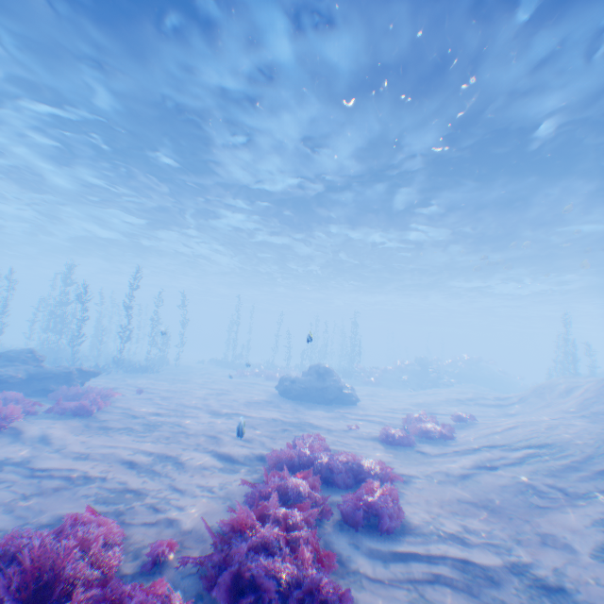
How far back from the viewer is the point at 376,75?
10.5 m

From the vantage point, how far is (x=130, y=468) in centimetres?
684

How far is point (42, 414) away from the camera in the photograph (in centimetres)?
1016

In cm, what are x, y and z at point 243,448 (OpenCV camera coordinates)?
(-170, 431, 886)

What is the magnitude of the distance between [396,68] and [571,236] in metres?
19.5

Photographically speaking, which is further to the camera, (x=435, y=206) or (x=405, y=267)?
(x=405, y=267)

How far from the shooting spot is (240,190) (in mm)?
19484

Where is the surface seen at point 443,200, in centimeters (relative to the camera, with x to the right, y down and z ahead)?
(853, -613, 1825)

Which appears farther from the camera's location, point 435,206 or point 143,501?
point 435,206

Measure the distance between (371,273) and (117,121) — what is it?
91.9 feet

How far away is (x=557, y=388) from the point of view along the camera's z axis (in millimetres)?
16859

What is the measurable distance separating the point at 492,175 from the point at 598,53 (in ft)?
20.9

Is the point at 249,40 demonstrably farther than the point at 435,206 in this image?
No

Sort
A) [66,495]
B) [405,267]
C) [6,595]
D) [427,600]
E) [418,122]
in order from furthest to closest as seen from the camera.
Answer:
[405,267]
[418,122]
[66,495]
[427,600]
[6,595]

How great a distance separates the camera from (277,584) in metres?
3.58

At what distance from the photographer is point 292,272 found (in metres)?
39.3

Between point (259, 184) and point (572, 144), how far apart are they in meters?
15.3

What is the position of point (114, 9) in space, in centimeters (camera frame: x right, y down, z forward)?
(-575, -897, 927)

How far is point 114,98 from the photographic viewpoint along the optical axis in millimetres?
12844

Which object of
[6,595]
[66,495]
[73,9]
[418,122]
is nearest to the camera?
[6,595]

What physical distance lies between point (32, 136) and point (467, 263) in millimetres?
33400

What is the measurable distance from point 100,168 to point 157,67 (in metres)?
10.3

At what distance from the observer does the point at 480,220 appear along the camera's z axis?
2023 centimetres
